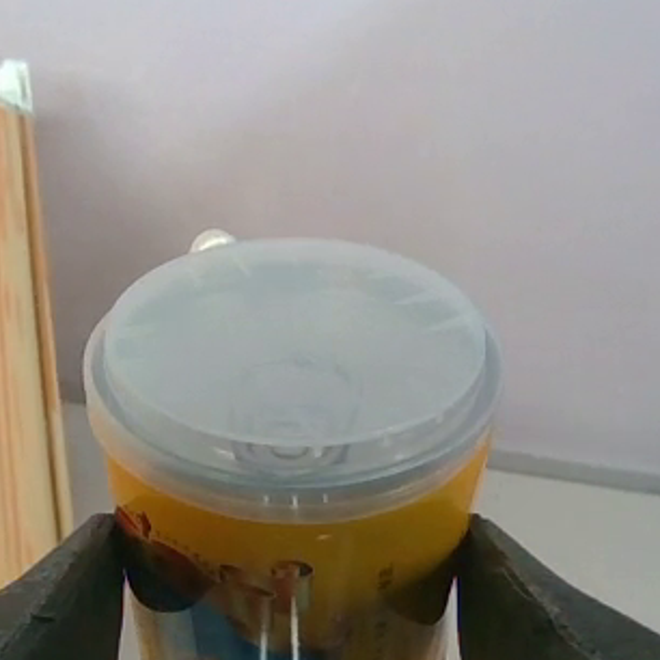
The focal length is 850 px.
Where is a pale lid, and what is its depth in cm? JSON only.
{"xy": [277, 378], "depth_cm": 12.0}
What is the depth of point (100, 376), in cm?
11.9
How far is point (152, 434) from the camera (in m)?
0.113
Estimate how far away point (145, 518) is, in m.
0.120
